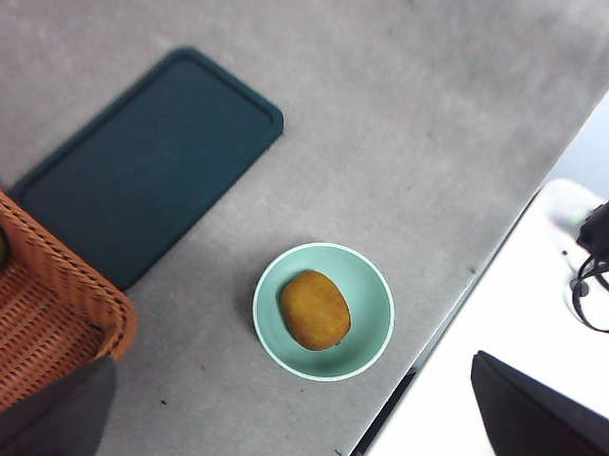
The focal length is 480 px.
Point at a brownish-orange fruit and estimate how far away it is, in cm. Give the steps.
Position in the image: (314, 308)
Opposite edges: (297, 275), (332, 345)
Span in the image = √((332 − 297)² + (345 − 275)²) = 78 px
True span ≈ 6.8 cm
Depth = focal length × true span / span in the image = 480 × 6.8 / 78 = 41.8 cm
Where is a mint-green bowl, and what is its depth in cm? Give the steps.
Position in the image: (364, 287)
Opposite edges: (323, 243), (323, 380)
Span in the image = 380 − 243 = 137 px
True span ≈ 11.9 cm
Depth = focal length × true span / span in the image = 480 × 11.9 / 137 = 41.7 cm
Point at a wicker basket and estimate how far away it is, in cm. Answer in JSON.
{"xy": [48, 316], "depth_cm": 43.6}
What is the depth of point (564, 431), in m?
0.085
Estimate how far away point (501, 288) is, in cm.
47.4
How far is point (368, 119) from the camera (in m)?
0.544
